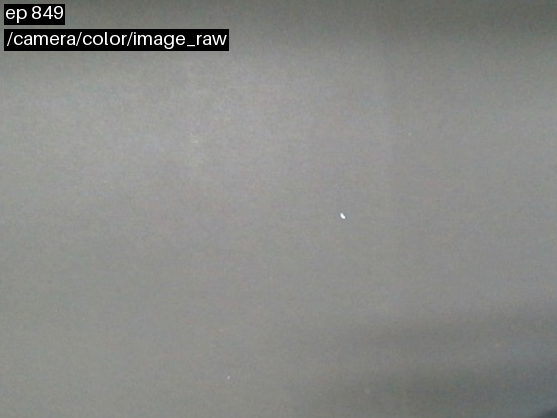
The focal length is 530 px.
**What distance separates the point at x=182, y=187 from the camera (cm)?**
59.8 centimetres.

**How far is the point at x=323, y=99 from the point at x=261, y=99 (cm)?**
6.7 centimetres.

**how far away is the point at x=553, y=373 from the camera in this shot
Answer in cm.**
56.8 centimetres.

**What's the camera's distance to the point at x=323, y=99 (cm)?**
58.5 centimetres.

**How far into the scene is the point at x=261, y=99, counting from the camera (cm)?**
59.0 centimetres.

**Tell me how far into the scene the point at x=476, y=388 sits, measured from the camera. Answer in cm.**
57.5 centimetres.

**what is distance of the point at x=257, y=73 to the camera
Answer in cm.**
59.0 centimetres.

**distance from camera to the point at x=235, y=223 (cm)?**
59.4 centimetres.

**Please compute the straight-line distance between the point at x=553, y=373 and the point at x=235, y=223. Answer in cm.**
39.8 centimetres.

